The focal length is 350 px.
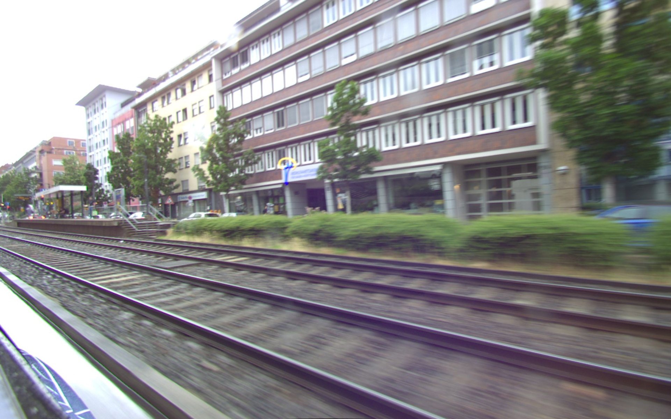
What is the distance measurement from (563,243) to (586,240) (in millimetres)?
359

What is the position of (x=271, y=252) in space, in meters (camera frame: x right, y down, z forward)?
(-1.94, 1.43, 11.47)

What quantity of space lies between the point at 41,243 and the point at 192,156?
2183 centimetres

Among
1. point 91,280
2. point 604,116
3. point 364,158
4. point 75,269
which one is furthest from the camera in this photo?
point 364,158

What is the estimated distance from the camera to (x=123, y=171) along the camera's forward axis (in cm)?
4157

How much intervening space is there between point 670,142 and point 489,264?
503 inches

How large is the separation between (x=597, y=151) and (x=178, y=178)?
133 ft

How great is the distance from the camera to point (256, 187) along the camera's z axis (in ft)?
100

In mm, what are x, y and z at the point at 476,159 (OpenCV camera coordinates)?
(7917, -2567, 18908)

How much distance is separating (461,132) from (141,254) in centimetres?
1687

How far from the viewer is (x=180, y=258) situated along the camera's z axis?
10797 mm

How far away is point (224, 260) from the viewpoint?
1072 cm

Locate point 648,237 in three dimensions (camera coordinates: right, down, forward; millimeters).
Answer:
(6116, 552, 6693)

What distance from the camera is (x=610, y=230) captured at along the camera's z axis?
6.45 meters

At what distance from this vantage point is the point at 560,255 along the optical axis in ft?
22.3

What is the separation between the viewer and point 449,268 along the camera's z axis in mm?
7642

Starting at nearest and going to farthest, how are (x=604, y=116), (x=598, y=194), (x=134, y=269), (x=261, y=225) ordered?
(x=134, y=269)
(x=261, y=225)
(x=604, y=116)
(x=598, y=194)

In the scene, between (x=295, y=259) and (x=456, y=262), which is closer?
(x=456, y=262)

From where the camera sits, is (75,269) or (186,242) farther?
(186,242)

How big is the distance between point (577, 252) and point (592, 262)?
285mm

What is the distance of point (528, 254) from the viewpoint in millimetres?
7485

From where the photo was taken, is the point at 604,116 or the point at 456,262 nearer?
the point at 456,262

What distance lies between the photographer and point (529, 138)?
17335 millimetres
